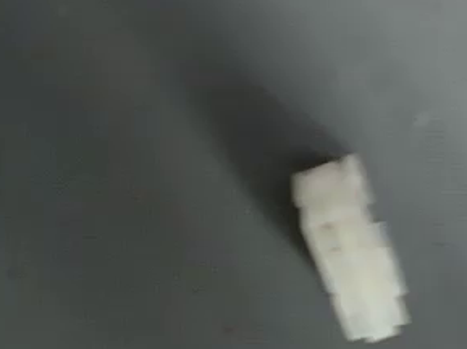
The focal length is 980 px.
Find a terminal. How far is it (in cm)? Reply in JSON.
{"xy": [353, 248], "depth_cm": 16.5}
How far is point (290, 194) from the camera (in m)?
0.182
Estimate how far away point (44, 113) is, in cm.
17.3
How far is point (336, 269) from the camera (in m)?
0.166
